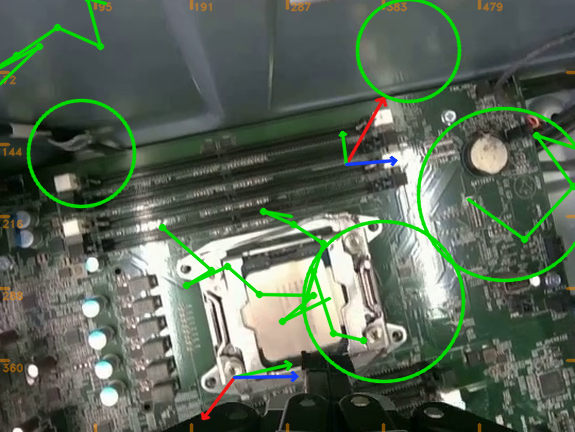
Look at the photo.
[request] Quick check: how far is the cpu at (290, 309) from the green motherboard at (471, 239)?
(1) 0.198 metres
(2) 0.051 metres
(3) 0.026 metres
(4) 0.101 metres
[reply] 4
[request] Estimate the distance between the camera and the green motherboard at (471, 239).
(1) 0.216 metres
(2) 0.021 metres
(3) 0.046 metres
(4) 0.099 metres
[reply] 1
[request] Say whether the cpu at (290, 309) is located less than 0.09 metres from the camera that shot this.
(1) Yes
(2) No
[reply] 2
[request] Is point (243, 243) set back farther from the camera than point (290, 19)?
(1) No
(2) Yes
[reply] 2
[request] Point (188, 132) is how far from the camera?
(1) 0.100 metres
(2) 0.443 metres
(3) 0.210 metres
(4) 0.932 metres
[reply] 3
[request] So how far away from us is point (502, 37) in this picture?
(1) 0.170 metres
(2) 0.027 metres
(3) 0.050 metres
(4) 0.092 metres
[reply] 1
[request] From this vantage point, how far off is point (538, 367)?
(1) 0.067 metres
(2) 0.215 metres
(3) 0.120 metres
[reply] 2
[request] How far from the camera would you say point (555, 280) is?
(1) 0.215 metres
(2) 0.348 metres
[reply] 1
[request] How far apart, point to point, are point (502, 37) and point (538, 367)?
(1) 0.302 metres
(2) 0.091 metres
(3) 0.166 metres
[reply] 3
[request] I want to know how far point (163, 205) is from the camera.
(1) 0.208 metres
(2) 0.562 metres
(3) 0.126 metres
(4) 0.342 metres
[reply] 1
